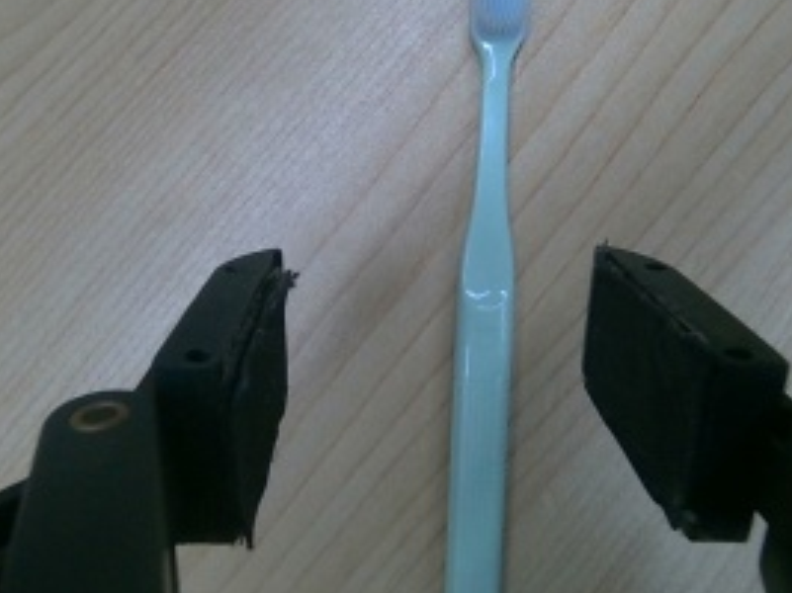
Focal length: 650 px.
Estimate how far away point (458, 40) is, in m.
0.14
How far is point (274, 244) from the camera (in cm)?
15.2
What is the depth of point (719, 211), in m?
0.14
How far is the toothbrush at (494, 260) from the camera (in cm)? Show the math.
True size ≈ 1.2 cm
Edge pixels: (461, 259), (515, 262)
Apparent size = √((515 − 461)² + (262 − 259)²) = 54 px
Distance = focal length × true size / apparent size = 650 × 1.2 / 54 = 14.4 cm
